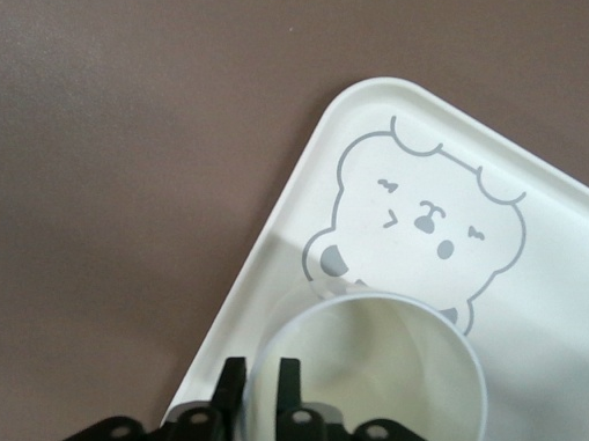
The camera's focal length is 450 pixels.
- which of the surface at (x=137, y=432) and the surface at (x=437, y=168) does the camera see from farther away
- the surface at (x=437, y=168)
- At what distance from the camera does the surface at (x=199, y=182) appear? [mm]
- 211 millimeters
- What depth would a depth sensor at the camera report for the surface at (x=433, y=15)? [mm]
- 219 millimeters
- Does the surface at (x=454, y=48) fall at a range of less than 500 millimeters from the camera?
- yes
- Is the surface at (x=161, y=414) at less than 120 millimeters from the camera?
- no
- how far away is the surface at (x=433, y=15) from the surface at (x=199, y=182)
[mm]
- 138 millimeters
- Looking at this photo, what's the depth of the surface at (x=403, y=163)? [mm]
- 216 millimeters
